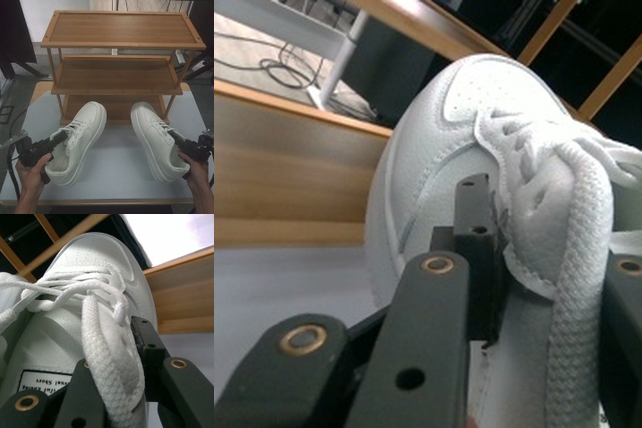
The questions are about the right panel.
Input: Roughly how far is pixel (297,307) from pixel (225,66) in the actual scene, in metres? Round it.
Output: Roughly 2.01 m
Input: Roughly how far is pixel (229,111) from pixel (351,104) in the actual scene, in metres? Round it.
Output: Roughly 2.11 m
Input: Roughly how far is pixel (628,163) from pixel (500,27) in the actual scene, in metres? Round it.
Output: Roughly 1.63 m
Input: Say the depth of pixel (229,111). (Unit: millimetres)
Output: Roughly 407 mm
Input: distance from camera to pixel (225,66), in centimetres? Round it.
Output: Roughly 194 cm
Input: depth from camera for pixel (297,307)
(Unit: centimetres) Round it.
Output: Roughly 28 cm
